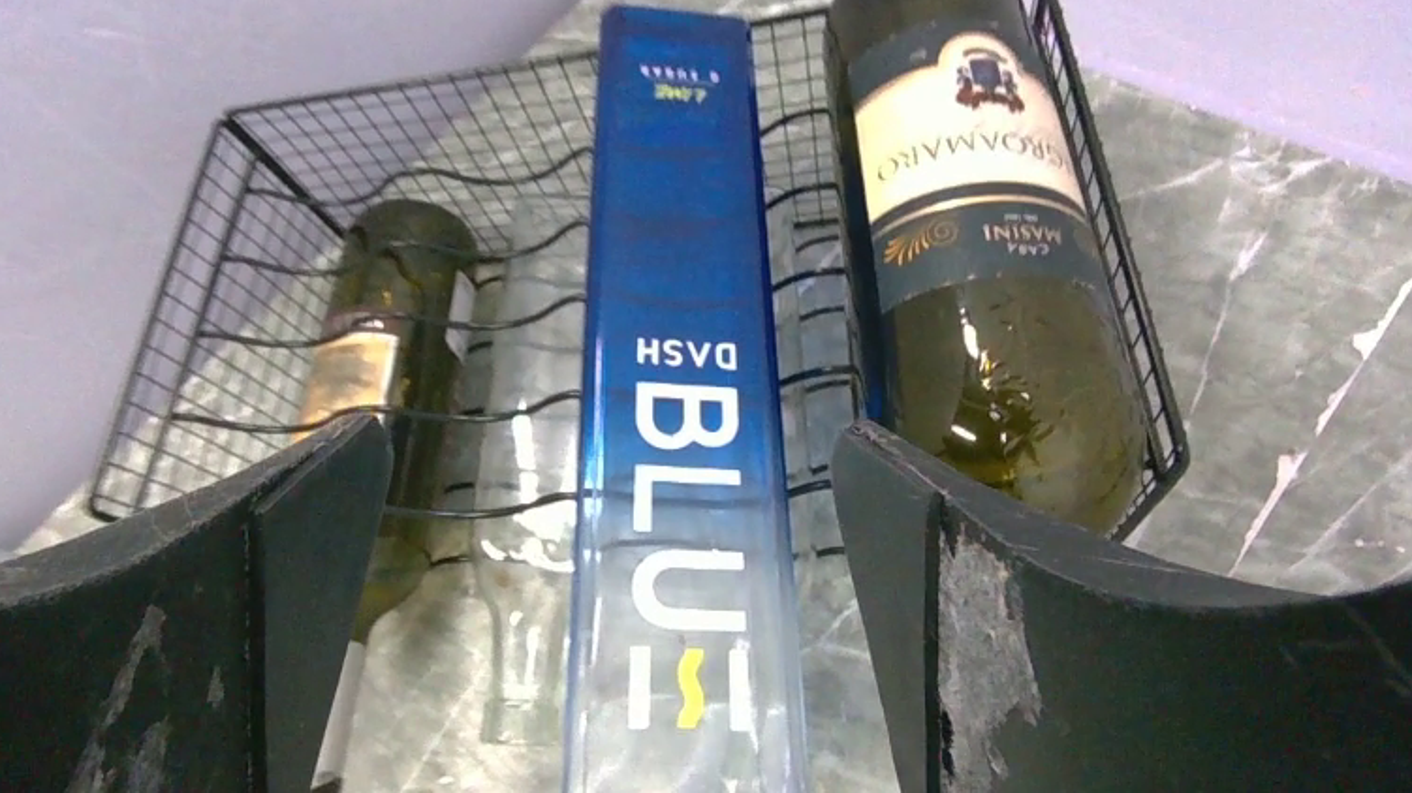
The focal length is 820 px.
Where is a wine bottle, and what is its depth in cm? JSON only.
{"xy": [982, 299], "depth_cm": 22.2}
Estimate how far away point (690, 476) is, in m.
0.227
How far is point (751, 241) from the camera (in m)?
0.267
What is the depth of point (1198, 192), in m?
0.411
